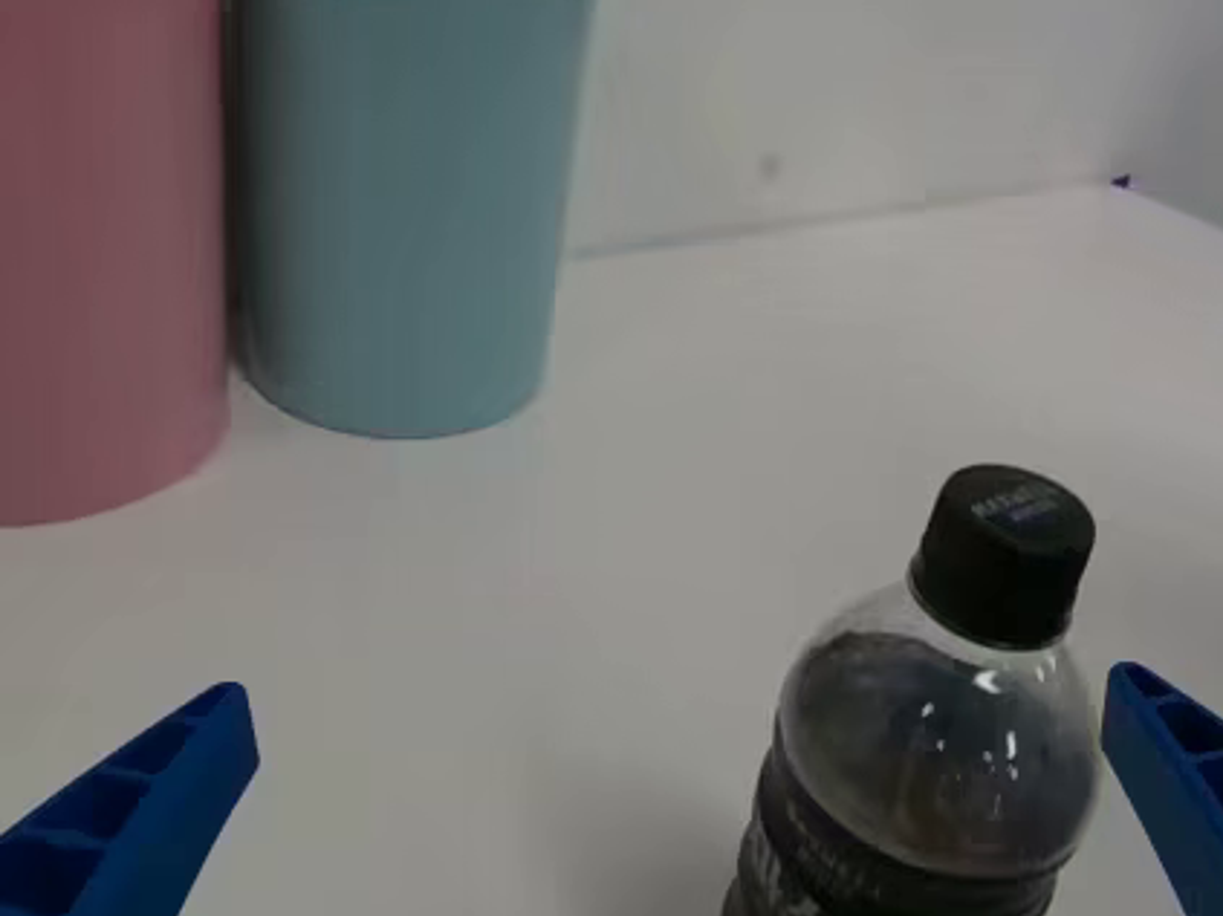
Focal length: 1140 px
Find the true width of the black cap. 3 cm
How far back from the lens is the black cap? 20 cm
